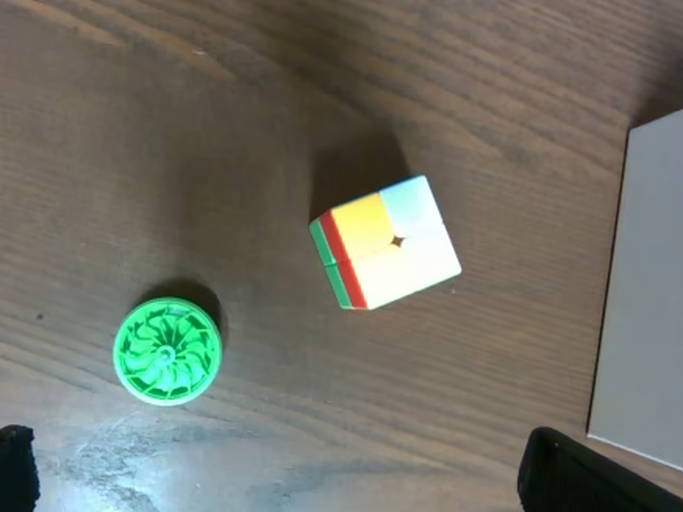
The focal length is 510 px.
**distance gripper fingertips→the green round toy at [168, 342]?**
About 15.4 cm.

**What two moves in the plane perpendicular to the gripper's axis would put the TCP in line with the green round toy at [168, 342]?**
Move the gripper 4.8 cm to the left and 6.2 cm down.

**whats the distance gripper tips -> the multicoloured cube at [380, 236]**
I estimate 15.4 cm.

